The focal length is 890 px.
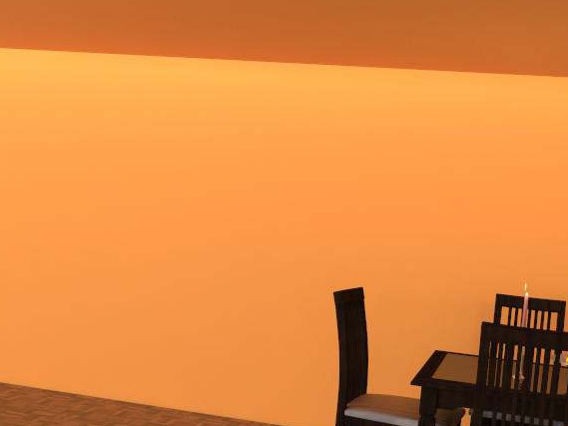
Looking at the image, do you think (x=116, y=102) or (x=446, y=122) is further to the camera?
(x=116, y=102)

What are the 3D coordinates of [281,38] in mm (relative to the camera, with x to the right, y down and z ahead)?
(-11, -666, 3390)

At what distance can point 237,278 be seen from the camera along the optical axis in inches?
174

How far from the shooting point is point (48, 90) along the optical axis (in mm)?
4734

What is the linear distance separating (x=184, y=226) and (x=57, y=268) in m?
0.74

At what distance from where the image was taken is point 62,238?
4696 mm

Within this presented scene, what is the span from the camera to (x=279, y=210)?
4379 millimetres

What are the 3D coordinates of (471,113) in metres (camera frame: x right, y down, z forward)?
(0.88, -0.47, 4.14)

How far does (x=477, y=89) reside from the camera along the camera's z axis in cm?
413

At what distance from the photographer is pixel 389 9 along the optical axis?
2747mm

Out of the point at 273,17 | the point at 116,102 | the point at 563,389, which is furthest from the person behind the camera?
the point at 116,102

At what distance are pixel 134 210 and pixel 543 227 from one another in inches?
80.4

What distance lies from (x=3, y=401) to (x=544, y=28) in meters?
3.10

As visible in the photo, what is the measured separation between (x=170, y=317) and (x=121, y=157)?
0.87 m

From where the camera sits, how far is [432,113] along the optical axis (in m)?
4.18

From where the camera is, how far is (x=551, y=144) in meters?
4.04

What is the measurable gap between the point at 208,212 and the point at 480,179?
53.5 inches

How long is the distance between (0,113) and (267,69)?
1.50m

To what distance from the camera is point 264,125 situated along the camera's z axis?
4407 millimetres

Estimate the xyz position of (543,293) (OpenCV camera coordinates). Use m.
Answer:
(1.19, 0.37, 4.03)

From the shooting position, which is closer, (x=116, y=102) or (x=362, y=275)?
(x=362, y=275)

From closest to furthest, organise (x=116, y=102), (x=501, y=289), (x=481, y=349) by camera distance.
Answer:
(x=481, y=349) → (x=501, y=289) → (x=116, y=102)
